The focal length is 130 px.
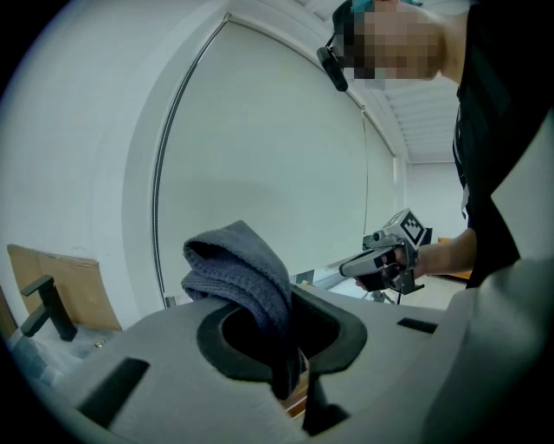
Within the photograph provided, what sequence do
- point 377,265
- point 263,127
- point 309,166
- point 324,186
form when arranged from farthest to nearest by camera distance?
1. point 324,186
2. point 309,166
3. point 263,127
4. point 377,265

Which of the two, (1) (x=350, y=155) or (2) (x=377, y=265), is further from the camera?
(1) (x=350, y=155)

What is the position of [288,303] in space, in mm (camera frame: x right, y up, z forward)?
(8, -59, 82)

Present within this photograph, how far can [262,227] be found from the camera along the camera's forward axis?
659 mm

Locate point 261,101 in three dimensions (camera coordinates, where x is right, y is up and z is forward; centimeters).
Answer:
(-8.2, 65.8, 58.5)

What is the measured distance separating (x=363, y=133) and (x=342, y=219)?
116.2 centimetres

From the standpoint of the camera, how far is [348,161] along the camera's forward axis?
105.0 cm

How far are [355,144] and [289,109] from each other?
2.808 feet

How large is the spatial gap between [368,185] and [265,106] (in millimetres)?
1358

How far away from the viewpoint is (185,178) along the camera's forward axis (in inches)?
18.03

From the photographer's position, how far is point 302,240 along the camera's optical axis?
32.02 inches

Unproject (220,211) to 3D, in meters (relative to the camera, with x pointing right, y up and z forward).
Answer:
(-0.246, 0.035, 0.545)

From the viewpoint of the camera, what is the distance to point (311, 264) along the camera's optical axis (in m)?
0.88

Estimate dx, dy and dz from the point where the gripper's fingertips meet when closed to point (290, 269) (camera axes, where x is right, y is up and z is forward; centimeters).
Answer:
(7.8, -25.8, 66.9)

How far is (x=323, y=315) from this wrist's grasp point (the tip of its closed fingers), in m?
0.05

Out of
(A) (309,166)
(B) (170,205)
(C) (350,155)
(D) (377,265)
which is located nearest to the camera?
(D) (377,265)

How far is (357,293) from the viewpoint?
44.52 inches

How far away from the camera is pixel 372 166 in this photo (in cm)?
138.3

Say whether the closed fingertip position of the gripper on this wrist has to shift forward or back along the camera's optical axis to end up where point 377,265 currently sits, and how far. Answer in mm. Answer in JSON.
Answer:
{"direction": "forward", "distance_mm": 97}

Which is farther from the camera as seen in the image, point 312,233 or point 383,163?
point 383,163

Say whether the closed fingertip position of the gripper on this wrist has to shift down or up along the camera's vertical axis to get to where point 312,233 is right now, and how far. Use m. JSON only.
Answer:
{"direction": "down", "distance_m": 0.044}

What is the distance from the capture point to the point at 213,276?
0.07 m

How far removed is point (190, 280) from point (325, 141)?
1.09 metres

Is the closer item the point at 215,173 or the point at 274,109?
the point at 215,173

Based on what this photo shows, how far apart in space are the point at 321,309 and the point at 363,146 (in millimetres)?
1752

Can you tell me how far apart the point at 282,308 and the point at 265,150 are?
695mm

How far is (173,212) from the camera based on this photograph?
0.44 m
